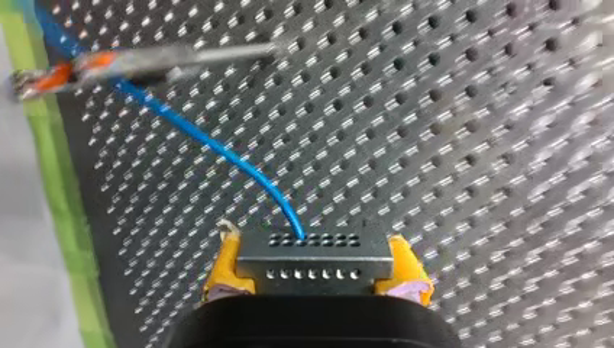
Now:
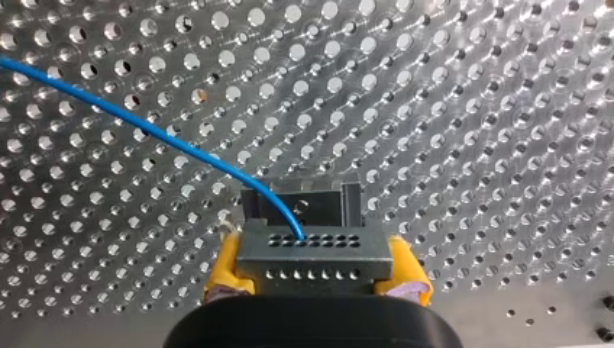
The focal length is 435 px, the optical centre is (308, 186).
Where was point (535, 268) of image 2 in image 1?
out of view
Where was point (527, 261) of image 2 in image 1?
out of view
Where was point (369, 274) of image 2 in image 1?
moved
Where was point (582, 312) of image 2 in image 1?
out of view
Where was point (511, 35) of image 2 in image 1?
out of view
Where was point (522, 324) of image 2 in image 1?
out of view
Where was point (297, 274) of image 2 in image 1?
moved
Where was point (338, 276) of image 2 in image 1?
moved
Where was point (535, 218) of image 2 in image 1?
out of view
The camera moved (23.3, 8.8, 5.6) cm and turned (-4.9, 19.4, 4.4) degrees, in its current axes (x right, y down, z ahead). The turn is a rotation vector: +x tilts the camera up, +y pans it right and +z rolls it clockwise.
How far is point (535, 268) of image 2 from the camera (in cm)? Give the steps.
Match in image 1: out of view, so can't triangulate
Depth ≈ 30.7 cm
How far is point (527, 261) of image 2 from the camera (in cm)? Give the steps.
Match in image 1: out of view, so can't triangulate
Depth ≈ 30.5 cm
